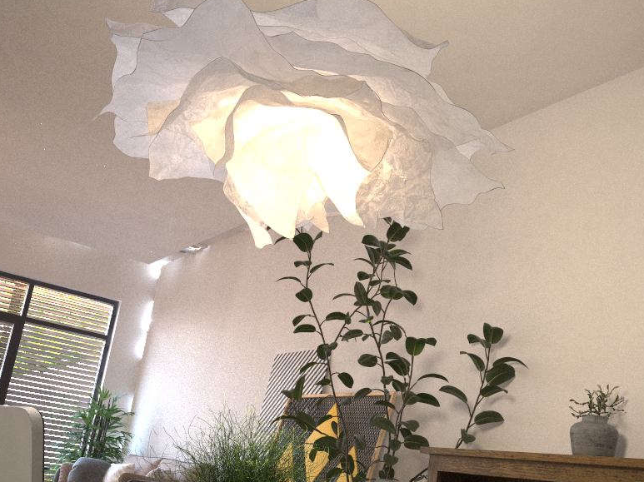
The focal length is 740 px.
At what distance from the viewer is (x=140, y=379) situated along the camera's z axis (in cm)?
1002

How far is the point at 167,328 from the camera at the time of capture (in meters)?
9.71

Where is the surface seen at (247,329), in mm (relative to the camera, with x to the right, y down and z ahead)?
(-791, 937, 7810)

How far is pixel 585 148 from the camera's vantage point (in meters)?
4.64

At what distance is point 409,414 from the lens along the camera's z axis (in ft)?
17.2

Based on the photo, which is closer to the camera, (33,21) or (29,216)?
(33,21)

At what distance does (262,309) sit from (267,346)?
481 millimetres

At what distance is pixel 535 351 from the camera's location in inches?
175

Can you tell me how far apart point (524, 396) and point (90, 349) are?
7.12 metres

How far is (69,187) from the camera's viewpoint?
304 inches

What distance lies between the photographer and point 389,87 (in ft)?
6.18

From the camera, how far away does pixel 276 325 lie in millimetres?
7309

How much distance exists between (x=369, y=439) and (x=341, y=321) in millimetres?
1303

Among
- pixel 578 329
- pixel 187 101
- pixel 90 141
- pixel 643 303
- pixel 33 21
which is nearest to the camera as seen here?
pixel 187 101

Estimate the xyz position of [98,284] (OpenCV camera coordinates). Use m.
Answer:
(-3.00, 0.59, 10.09)

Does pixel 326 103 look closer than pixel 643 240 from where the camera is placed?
Yes

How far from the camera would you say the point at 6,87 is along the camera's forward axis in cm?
580

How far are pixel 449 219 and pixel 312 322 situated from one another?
1.84 meters

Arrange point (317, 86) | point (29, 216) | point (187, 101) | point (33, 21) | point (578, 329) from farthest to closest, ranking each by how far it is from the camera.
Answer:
point (29, 216), point (33, 21), point (578, 329), point (187, 101), point (317, 86)

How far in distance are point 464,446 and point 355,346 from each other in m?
1.59

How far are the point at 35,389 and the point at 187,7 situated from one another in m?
8.94

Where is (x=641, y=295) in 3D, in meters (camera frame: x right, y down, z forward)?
(1.75, 0.30, 3.96)

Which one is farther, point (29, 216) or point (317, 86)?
point (29, 216)
